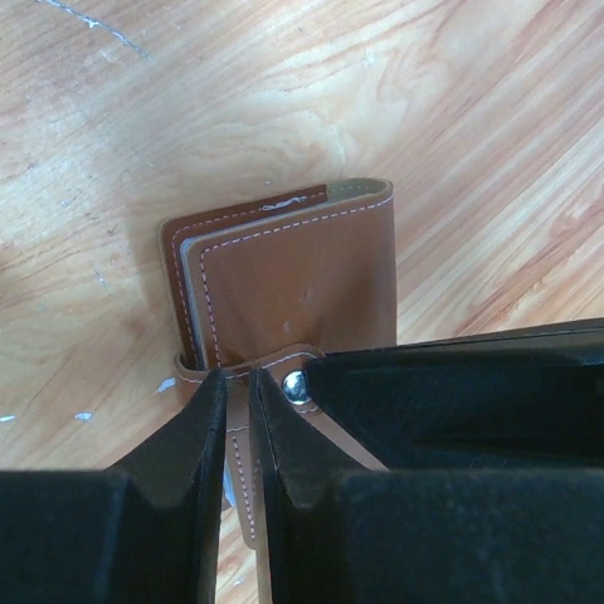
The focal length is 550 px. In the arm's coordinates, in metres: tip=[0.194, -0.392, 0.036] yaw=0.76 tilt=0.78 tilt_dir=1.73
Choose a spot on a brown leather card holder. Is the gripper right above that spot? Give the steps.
Brown leather card holder: pixel (279, 267)
Where the gripper would land: (200, 346)
Gap right in the image ≈ 0.015 m
Gap up in the image ≈ 0.027 m
Image right, in the arm's axes = (cos(yaw), sin(yaw)) = (cos(0.76), sin(0.76)) = (0.725, 0.689)
Image up, in the arm's axes = (-sin(yaw), cos(yaw)) = (-0.689, 0.725)
Move = gap right × image right + gap up × image up = 0.015 × (0.725, 0.689) + 0.027 × (-0.689, 0.725) = (-0.008, 0.030) m
Target = tip + move = (0.194, -0.392) + (-0.008, 0.030) = (0.186, -0.362) m
Length of the move = √((-0.008)² + 0.030²) = 0.031 m
Lined up (within 0.02 m)? 0.031 ≥ 0.02, so no
